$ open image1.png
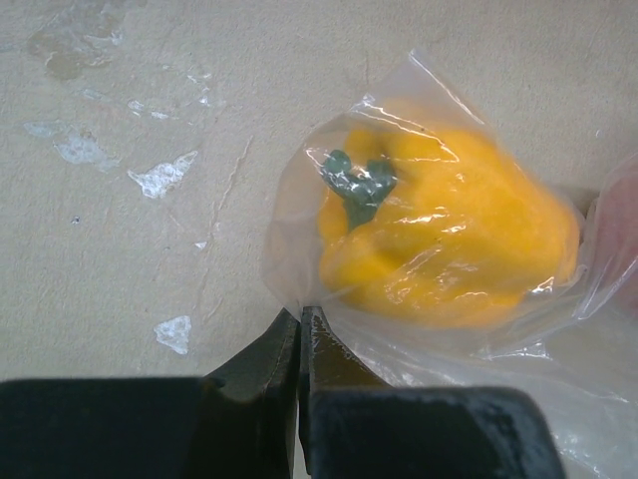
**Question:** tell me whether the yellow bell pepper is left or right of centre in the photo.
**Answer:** Right.

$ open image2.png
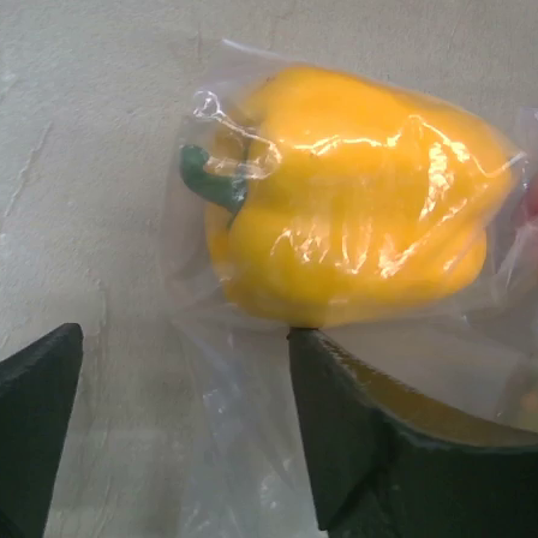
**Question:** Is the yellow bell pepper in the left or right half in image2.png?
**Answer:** Right.

